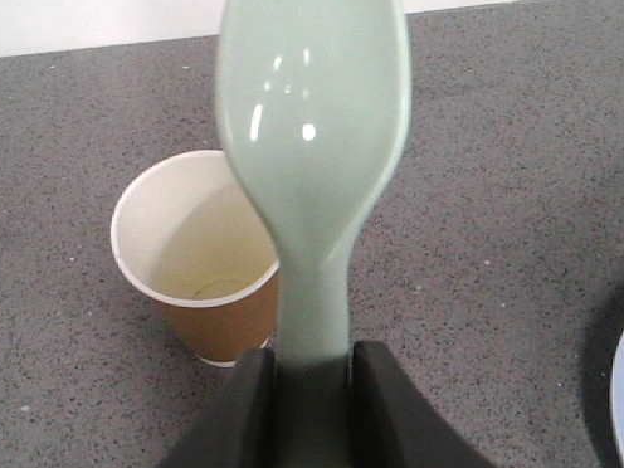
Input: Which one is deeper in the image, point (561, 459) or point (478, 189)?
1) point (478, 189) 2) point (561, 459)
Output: 1) point (478, 189)
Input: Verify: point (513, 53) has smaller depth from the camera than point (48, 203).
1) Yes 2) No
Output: 2) No
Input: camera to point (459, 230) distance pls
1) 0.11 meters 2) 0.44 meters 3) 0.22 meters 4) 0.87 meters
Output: 2) 0.44 meters
